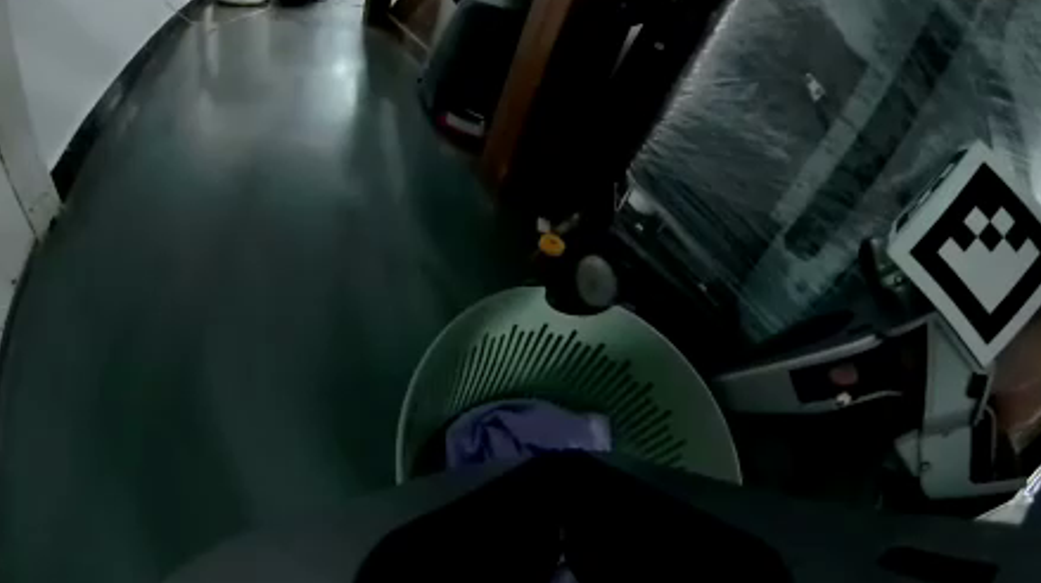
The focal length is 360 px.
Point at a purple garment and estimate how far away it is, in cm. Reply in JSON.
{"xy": [527, 441], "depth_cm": 46.3}
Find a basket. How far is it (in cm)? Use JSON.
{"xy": [511, 340], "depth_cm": 44.1}
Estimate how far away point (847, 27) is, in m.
0.352
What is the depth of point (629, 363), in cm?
45.2
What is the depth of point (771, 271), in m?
0.520
